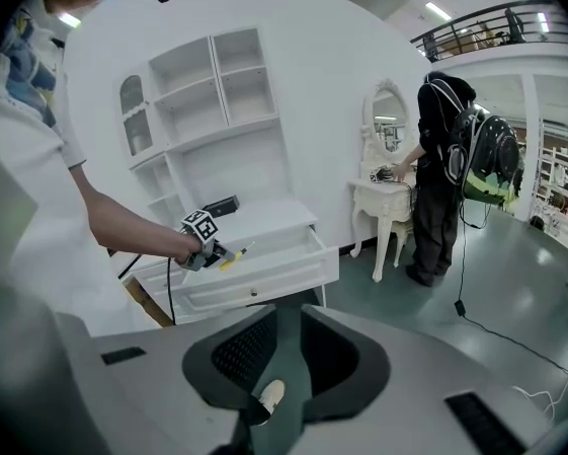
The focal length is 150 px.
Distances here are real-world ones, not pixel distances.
Give me the direct distance from point (350, 160) to point (180, 246).

127.2 cm

Depth estimate for point (315, 226), please.

67.5 cm

Which is the more faraway one, point (293, 200) or point (403, 253)?

point (403, 253)

distance camera point (225, 163)

101.4 cm

From where this photo was taken, how far away is point (180, 246)?

35.3 cm

depth from camera for point (350, 160)

113.7 cm

How far apart are point (225, 163) and point (293, 200) in real space, point to point?

55.1 cm

